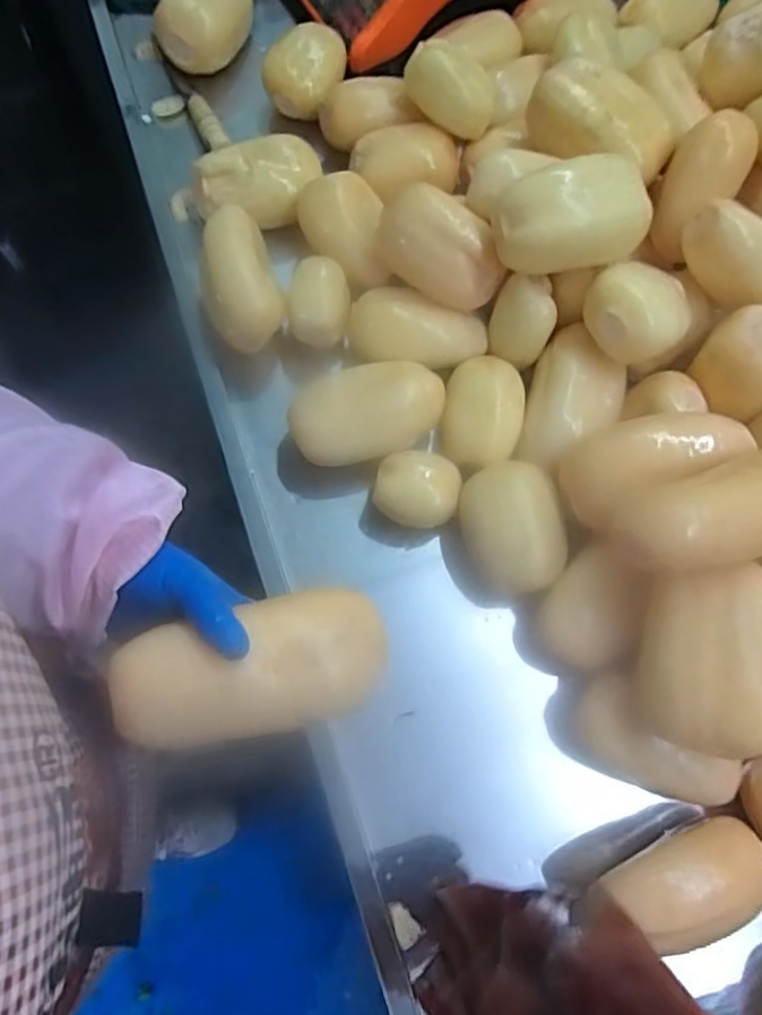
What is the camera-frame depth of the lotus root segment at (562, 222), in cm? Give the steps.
Opposite edges: (491, 217), (652, 215)
Actual size parallel to the image plane ~ 13.2 cm
Size in the image = sqrt((652 - 491)**2 + (217 - 215)**2) = 161 px
Focal length ~ 640 px
Depth = focal length * actual size / size in the image = 640 * 13.2 / 161 = 52.5 cm
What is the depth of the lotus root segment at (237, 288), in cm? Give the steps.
Opposite edges: (214, 211), (263, 350)
Actual size parallel to the image plane ~ 14.0 cm
Size in the image = sqrt((263 - 214)**2 + (350 - 211)**2) = 147 px
Depth = focal length * actual size / size in the image = 640 * 14.0 / 147 = 61.0 cm
